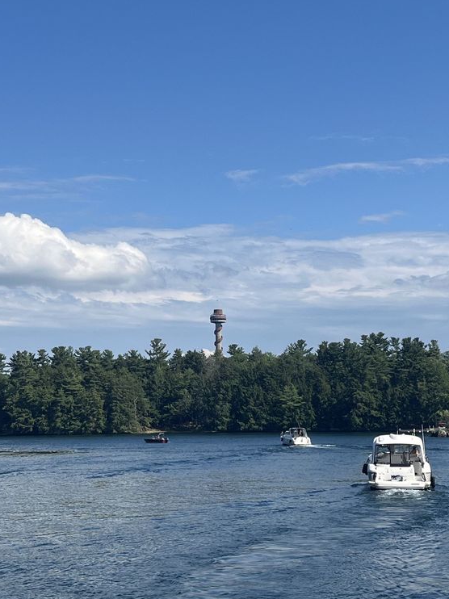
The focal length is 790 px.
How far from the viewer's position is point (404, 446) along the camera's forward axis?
234 feet

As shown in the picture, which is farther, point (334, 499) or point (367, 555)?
point (334, 499)

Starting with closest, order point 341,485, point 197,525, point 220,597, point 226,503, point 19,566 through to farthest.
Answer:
point 220,597
point 19,566
point 197,525
point 226,503
point 341,485

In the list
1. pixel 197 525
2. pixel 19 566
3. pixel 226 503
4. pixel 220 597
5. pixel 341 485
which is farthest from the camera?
pixel 341 485

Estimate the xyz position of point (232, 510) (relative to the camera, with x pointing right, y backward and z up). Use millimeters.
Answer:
(562, -58467, -15544)

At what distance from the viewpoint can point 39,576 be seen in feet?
125

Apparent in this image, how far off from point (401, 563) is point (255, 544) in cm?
868

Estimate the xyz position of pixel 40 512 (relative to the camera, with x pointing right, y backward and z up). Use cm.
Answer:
(-1390, -5999, -1612)

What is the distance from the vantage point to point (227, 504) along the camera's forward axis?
61.9 metres

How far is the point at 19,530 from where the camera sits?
168ft

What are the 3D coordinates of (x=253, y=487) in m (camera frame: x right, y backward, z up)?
(2.80, -75.66, -17.88)

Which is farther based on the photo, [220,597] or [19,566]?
[19,566]

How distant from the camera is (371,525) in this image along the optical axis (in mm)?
50687

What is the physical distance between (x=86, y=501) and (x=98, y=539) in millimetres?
18812

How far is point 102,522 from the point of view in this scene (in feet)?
179

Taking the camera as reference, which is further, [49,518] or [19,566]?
[49,518]

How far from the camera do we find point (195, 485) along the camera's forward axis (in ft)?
257

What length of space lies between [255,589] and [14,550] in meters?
16.4

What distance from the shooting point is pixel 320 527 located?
50556mm

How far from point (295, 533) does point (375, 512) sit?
10067 mm

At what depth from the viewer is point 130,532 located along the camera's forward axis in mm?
50235

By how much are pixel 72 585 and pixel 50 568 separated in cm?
383

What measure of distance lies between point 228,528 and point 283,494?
19050 mm
